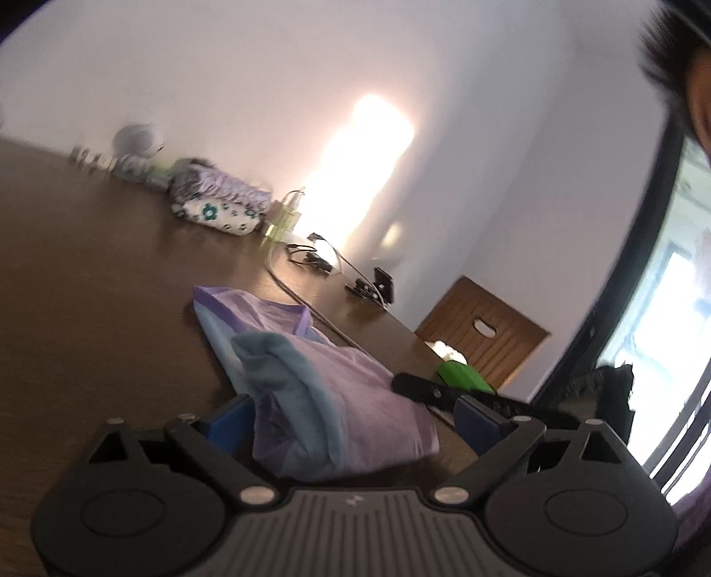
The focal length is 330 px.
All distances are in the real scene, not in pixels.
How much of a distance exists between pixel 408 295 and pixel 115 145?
114.4 centimetres

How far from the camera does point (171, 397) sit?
163mm

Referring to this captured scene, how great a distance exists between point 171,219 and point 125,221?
0.401 feet

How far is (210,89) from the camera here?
22.85 inches

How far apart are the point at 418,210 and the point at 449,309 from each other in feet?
1.21

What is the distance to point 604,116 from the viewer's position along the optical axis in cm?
99.4

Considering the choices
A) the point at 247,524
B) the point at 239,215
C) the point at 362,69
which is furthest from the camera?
the point at 362,69

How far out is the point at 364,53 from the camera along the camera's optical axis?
0.70 m

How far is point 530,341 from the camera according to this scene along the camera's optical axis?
897mm

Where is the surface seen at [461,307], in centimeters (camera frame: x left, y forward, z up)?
(-35.2, 109.0, 4.6)

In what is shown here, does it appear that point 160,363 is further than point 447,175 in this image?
No

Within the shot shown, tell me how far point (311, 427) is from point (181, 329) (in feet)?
0.47

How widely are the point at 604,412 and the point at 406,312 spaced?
3.906 ft

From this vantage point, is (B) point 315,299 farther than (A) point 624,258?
No

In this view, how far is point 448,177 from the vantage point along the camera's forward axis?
43.67 inches

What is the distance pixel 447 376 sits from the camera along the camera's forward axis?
484 mm

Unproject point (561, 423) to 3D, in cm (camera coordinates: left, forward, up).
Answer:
(-14.1, 19.1, -7.1)

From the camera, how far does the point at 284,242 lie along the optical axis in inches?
31.32

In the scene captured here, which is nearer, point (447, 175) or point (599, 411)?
point (599, 411)

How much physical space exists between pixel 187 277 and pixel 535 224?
53.42 inches

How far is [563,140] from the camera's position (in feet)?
3.72

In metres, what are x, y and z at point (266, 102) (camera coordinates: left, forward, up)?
(0.227, 0.672, 0.546)

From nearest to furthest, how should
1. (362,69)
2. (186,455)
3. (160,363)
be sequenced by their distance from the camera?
(186,455)
(160,363)
(362,69)
